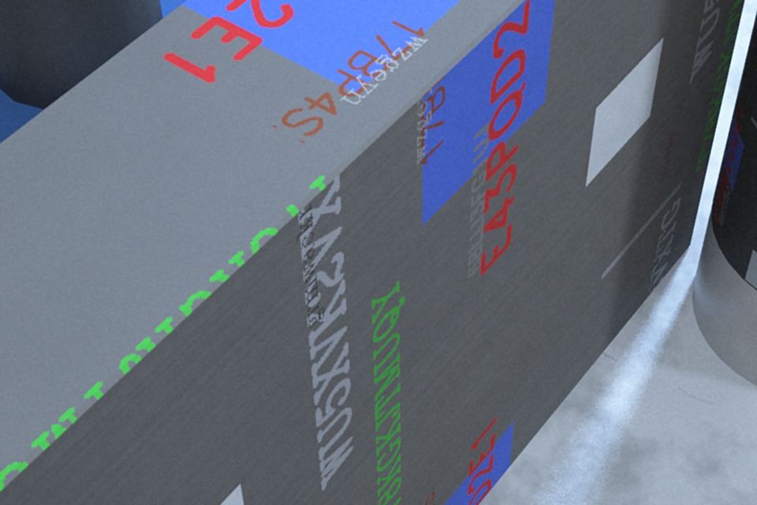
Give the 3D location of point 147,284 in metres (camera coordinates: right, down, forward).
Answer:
(-0.038, 0.005, 0.237)

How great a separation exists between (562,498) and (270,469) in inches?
6.23

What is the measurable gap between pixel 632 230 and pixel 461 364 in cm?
9.4

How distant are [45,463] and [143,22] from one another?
0.284 m

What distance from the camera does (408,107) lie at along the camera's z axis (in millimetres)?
265

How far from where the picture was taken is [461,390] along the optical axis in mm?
362

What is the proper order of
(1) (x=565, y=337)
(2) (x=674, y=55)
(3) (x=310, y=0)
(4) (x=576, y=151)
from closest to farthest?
(3) (x=310, y=0)
(4) (x=576, y=151)
(2) (x=674, y=55)
(1) (x=565, y=337)

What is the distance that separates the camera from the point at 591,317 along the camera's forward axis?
42.8cm

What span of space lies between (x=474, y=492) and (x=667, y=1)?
15.0cm

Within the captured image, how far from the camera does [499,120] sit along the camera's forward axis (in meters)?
0.302

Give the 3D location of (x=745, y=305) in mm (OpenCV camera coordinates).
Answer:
(110, 16, 431)

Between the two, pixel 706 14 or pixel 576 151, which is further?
pixel 706 14

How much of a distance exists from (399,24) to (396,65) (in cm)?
1.2

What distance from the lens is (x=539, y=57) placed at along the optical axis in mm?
304

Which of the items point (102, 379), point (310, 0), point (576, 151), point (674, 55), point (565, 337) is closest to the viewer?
point (102, 379)

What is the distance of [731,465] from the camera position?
430mm

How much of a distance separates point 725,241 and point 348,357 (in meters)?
0.175

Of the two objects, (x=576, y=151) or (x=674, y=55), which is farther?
(x=674, y=55)

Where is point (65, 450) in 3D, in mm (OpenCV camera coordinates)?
(-48, 31, 222)

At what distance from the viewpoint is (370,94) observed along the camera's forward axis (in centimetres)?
26.6

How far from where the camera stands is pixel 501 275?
1.139ft

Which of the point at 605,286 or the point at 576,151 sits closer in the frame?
the point at 576,151

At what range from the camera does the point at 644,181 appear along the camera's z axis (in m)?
0.409
